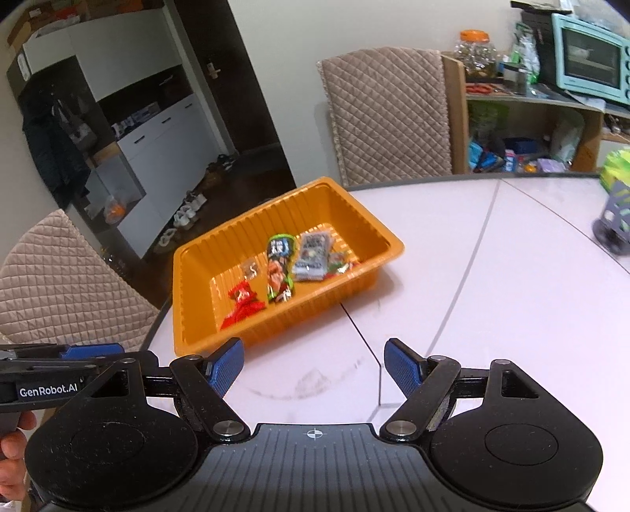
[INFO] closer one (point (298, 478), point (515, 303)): point (298, 478)
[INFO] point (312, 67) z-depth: 101.8 cm
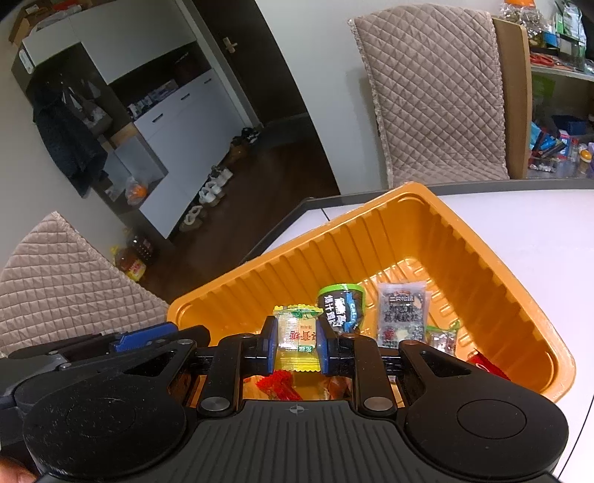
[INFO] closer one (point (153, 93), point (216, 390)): point (216, 390)
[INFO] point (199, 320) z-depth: 26.0 cm
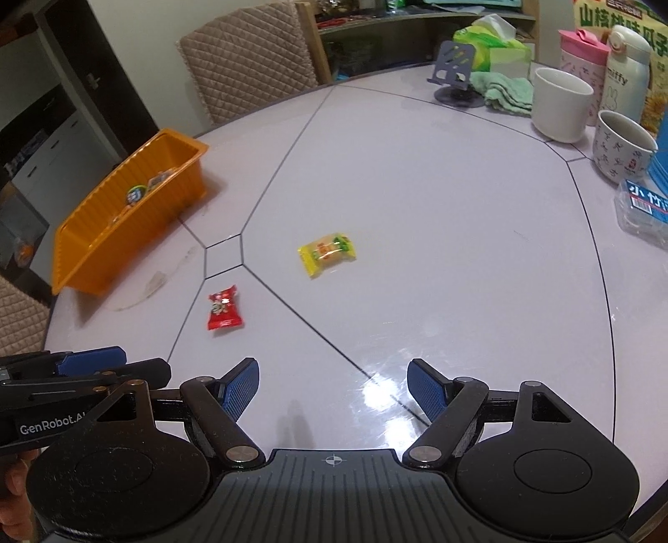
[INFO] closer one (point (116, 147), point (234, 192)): point (234, 192)
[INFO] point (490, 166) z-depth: 29.9 cm
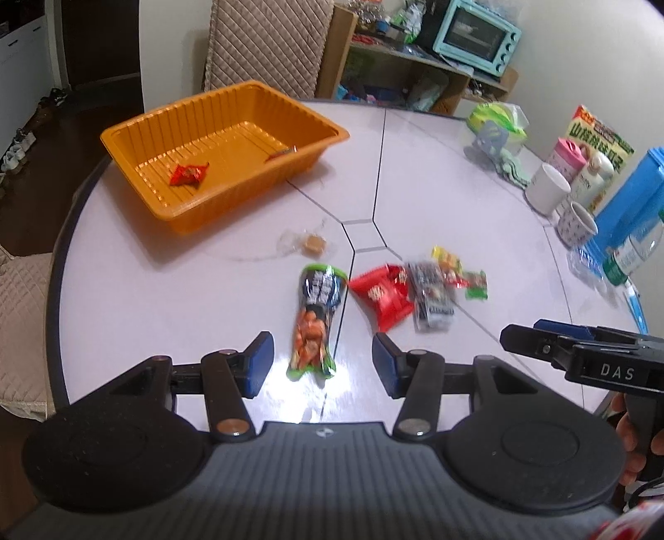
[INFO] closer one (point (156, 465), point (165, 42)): point (156, 465)
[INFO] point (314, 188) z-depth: 41.1 cm
